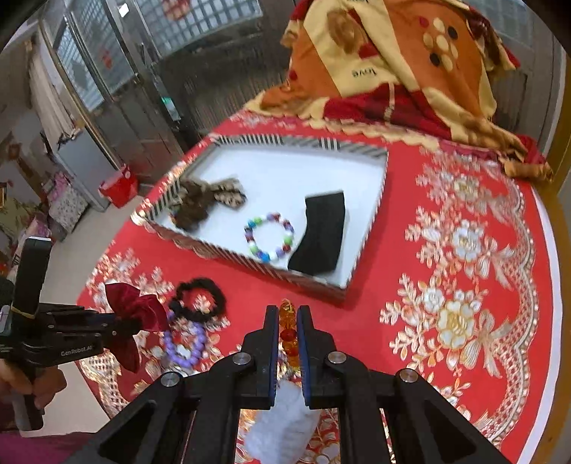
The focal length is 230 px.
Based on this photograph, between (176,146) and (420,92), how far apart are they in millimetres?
1282

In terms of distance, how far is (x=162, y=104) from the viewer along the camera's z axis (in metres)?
1.01

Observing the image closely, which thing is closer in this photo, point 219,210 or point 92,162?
point 219,210

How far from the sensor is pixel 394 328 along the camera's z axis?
7.71 inches

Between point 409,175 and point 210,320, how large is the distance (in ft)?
1.14

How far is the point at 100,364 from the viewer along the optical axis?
0.22 m

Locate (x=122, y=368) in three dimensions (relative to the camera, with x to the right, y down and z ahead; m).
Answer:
(-0.226, 0.180, 0.218)

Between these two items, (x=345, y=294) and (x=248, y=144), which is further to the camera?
(x=248, y=144)

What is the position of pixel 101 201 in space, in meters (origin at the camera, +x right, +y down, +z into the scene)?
(-2.213, -0.426, 2.137)

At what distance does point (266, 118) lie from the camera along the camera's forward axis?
0.53 meters

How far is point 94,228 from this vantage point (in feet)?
6.67

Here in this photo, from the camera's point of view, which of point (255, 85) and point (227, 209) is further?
point (255, 85)

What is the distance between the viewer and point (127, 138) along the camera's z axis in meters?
1.57

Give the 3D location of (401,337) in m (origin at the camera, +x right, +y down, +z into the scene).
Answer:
(0.114, 0.100, 0.188)

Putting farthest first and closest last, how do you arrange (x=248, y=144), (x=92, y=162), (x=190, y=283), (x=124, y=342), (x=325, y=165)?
(x=92, y=162) > (x=248, y=144) > (x=325, y=165) > (x=190, y=283) > (x=124, y=342)

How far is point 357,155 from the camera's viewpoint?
1.108 feet

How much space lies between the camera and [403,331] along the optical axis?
191mm

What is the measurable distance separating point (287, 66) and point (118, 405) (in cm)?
98.0

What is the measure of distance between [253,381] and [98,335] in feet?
0.60

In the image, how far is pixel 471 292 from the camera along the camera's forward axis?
19.2cm

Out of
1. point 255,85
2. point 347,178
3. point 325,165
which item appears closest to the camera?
point 347,178

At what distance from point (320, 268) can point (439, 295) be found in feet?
0.45

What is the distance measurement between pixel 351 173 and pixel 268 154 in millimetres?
162
